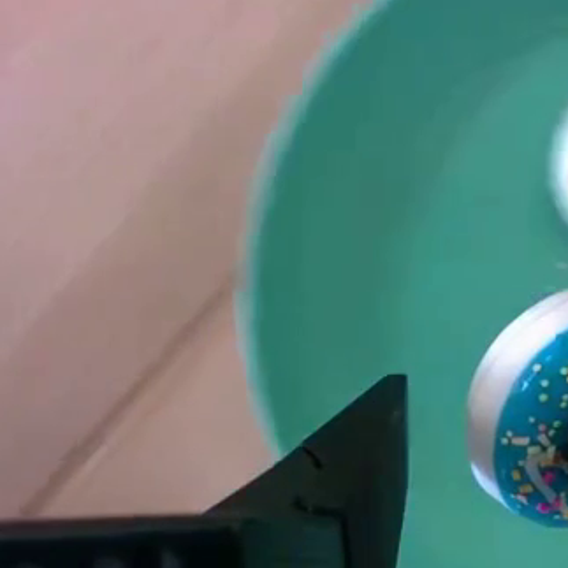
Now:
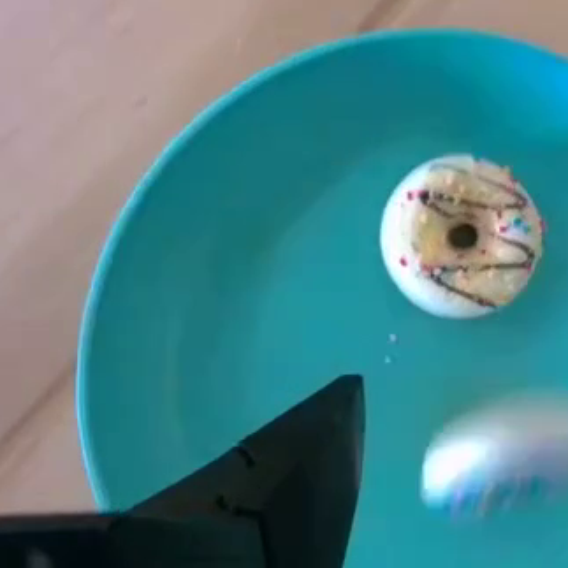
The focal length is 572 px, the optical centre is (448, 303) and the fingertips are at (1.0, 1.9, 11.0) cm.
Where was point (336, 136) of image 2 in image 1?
[516, 32]
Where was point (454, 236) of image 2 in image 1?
out of view
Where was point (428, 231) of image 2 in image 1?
out of view
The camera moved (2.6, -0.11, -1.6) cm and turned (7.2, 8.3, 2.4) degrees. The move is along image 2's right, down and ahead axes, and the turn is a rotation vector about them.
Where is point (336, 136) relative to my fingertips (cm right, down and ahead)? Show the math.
In image 1: (516, 32)
Lens distortion: small
Corrected for the turn = (516, 32) rotated by (-7.2, -8.3, -2.4) degrees = (422, 116)
Parallax in x = 422 − 336 = 86 px
Pixels from centre = 422 − 448 = -26 px
Depth = (focal length × move right − pixels from centre × move ahead) ÷ parallax = (572 × 2.6 − (-26) × (-1.6)) ÷ 86 = (1487.2 − 41.6) ÷ 86 = 1445.6 ÷ 86 = 16.8 cm
Right of the camera = (x − centre x) × depth ÷ focal length = (336 − 448) × 16.8 ÷ 572 = -3.3 cm
Down from the camera = (y − centre y) × depth ÷ focal length = (136 − 303) × 16.8 ÷ 572 = -4.9 cm
From the fingertips = (right, down, depth) − fingertips = (-3.3, -4.9, 16.8) − (1.0, 1.9, 11.0) = (-4.3, -6.8, 5.8) cm
Between the fingers? no
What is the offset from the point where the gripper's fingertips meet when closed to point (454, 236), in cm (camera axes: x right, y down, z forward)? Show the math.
In image 1: out of view, so can't triangulate
Estimated depth ≈ 16.5 cm
Right of the camera = (x − centre x) × depth ÷ focal length = (454 − 448) × 16.5 ÷ 572 = 0.2 cm
Down from the camera = (y − centre y) × depth ÷ focal length = (236 − 303) × 16.5 ÷ 572 = -1.9 cm
From the fingertips = (right, down, depth) − fingertips = (0.2, -1.9, 16.5) − (1.0, 1.9, 11.0) = (-0.8, -3.8, 5.5) cm
Between the fingers? no
